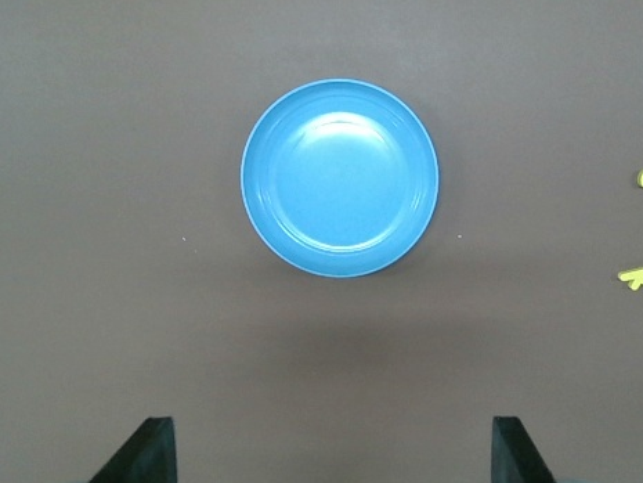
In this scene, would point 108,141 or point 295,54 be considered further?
point 108,141

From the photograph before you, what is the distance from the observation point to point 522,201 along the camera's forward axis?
1.766 ft

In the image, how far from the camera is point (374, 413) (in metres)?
0.60

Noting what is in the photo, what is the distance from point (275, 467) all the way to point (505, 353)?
0.29 metres

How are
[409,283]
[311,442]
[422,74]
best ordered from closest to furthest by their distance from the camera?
[422,74], [409,283], [311,442]

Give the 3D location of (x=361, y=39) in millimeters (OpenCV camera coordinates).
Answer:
(41, -203, 530)

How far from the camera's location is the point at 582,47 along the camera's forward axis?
0.50 metres

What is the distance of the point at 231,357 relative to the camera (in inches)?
23.87

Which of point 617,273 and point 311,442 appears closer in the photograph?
point 617,273

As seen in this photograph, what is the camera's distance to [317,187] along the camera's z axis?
1.820ft

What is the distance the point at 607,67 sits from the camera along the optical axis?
50.4 centimetres

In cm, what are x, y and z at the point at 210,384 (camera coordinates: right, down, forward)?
(-12.2, 15.9, 61.5)

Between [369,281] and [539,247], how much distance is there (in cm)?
18.3

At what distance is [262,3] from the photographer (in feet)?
1.75

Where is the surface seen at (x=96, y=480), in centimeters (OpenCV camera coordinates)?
(-4.9, 5.2, 12.3)

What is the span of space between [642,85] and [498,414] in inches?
14.87

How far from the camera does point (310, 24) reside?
533 millimetres

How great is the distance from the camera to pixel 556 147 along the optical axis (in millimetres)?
524

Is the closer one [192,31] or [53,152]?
[192,31]

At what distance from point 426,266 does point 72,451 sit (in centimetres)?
46.2

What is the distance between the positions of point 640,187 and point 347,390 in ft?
1.24

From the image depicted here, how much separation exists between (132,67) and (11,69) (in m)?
0.13

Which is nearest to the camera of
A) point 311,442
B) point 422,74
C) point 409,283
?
point 422,74
